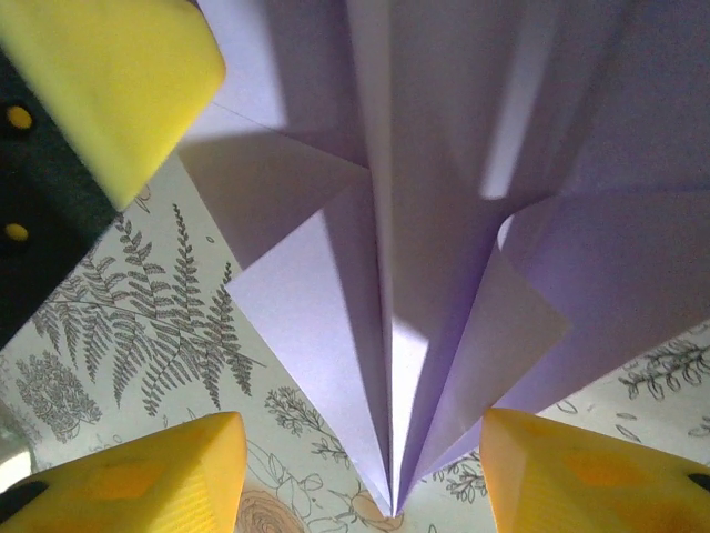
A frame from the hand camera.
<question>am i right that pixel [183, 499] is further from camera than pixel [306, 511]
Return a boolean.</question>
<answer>False</answer>
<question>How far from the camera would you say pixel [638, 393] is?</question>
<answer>Approximately 0.097 m</answer>
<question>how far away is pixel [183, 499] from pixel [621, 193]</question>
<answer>Approximately 0.098 m</answer>
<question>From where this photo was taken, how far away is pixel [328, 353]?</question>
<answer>Approximately 0.107 m</answer>
